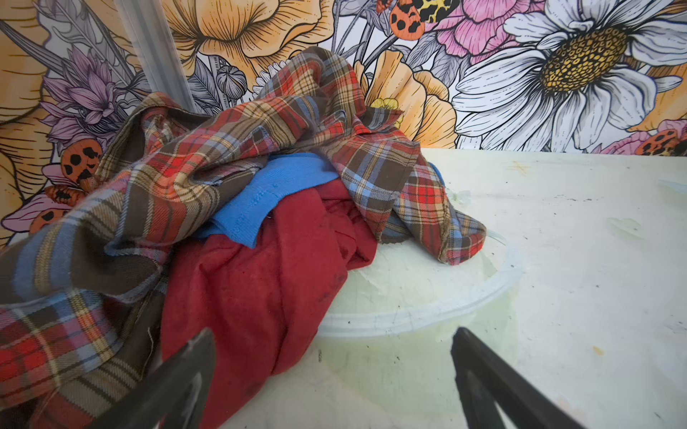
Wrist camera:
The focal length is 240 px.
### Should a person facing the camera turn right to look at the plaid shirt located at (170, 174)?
yes

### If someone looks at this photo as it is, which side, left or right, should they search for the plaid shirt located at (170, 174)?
left

